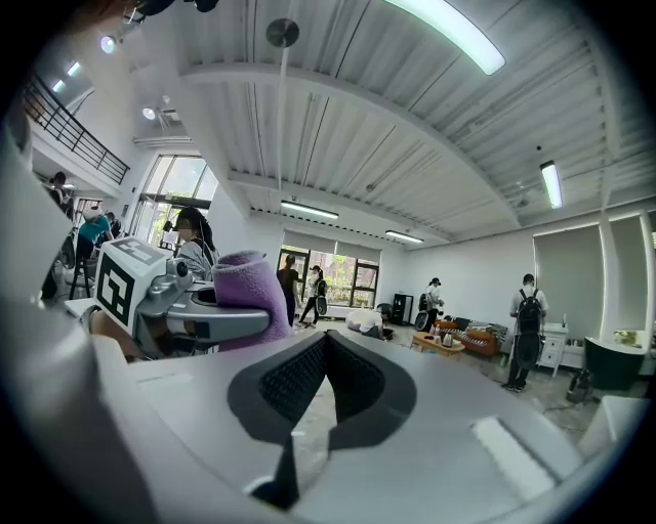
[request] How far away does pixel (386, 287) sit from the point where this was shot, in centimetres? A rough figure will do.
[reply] 516 centimetres
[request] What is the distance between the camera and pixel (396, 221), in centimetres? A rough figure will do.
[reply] 325 centimetres
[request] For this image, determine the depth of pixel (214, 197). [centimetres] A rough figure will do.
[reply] 409 centimetres
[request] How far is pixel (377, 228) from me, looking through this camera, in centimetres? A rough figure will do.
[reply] 444 centimetres
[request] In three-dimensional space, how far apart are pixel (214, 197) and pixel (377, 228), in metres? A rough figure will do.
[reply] 5.16 metres
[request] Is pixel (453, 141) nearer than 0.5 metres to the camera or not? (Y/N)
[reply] N
